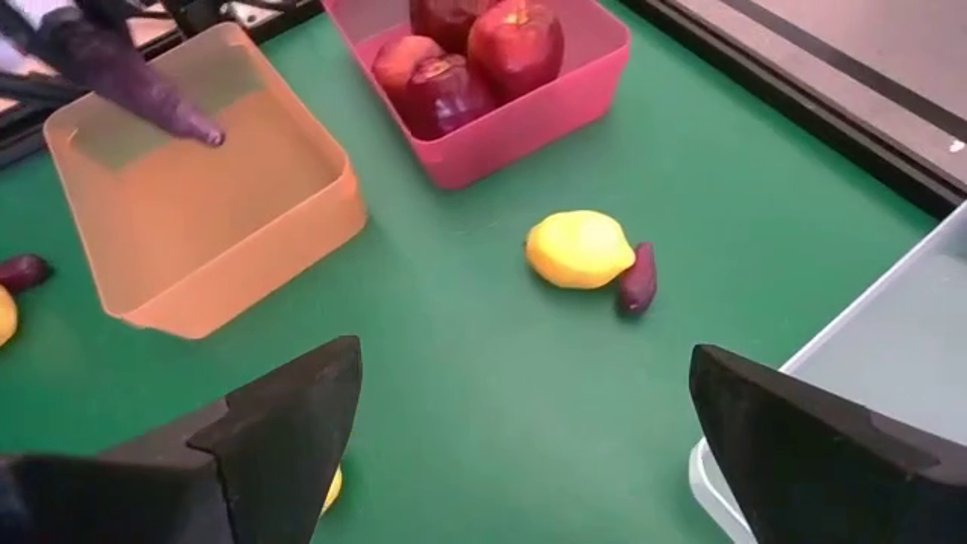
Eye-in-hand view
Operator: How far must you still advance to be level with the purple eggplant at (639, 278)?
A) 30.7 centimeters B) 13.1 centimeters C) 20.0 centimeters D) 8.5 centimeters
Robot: C
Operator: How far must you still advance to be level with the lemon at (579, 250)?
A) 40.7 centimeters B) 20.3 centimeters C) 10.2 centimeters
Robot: B
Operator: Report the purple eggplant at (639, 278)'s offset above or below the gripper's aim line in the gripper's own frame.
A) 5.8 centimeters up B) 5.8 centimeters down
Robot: B
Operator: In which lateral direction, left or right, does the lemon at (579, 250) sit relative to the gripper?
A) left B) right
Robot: B
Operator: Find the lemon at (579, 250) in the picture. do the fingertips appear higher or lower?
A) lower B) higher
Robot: A
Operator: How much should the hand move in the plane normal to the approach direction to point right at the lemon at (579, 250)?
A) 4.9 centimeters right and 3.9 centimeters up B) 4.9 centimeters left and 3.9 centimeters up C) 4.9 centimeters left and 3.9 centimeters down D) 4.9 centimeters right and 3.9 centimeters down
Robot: D
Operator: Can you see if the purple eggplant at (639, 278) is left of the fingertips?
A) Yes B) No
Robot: B
